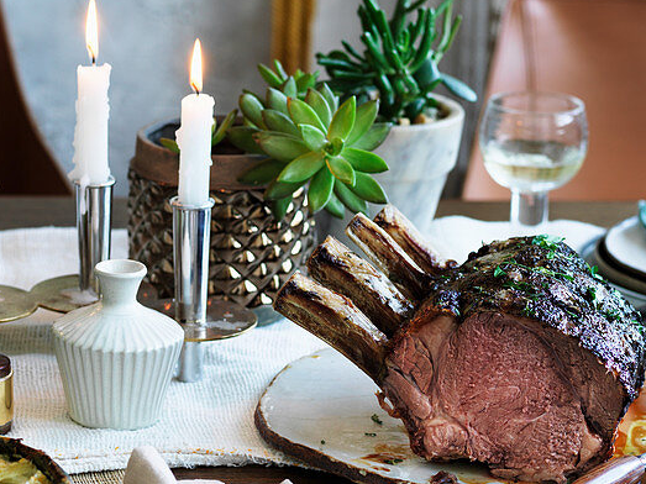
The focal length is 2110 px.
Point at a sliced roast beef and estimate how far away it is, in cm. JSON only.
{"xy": [494, 351], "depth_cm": 148.6}
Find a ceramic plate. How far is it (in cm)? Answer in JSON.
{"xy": [384, 459], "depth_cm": 150.8}
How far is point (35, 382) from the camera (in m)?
1.692
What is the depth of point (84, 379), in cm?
157.1
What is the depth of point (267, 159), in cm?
175.3
